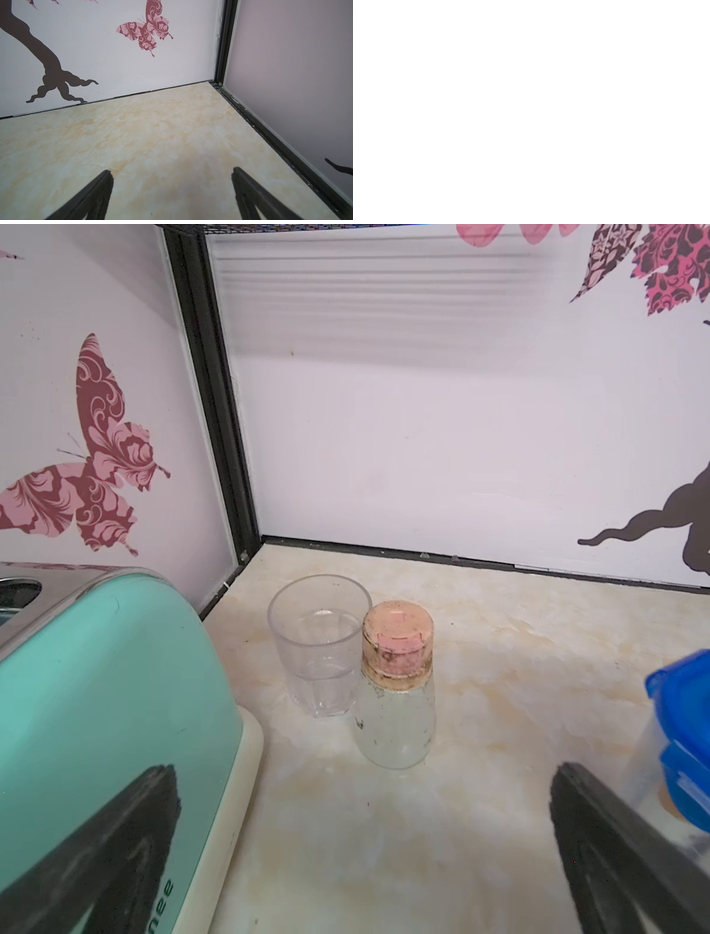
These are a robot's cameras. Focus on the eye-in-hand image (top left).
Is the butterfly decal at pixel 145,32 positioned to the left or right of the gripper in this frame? Should be left.
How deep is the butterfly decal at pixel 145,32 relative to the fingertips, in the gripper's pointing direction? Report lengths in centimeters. 42.1 cm more.
